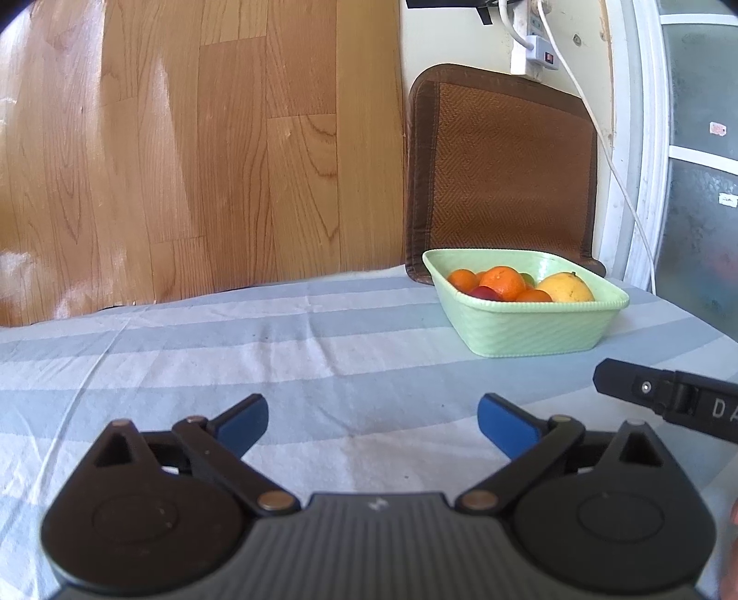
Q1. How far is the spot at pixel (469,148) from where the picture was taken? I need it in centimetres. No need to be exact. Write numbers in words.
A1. forty-two centimetres

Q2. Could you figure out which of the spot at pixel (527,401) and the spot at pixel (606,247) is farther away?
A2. the spot at pixel (606,247)

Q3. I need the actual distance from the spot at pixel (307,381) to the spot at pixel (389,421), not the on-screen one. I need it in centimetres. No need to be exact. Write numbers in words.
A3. seven centimetres

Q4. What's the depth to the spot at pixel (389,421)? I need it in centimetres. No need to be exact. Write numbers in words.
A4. twenty centimetres

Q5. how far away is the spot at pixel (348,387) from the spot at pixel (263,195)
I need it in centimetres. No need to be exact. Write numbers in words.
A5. thirty centimetres

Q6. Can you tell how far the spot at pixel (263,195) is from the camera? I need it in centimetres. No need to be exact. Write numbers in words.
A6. forty centimetres

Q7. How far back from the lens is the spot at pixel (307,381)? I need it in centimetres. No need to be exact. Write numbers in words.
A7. twenty-three centimetres

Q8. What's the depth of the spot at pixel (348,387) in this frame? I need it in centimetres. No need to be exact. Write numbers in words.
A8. twenty-three centimetres

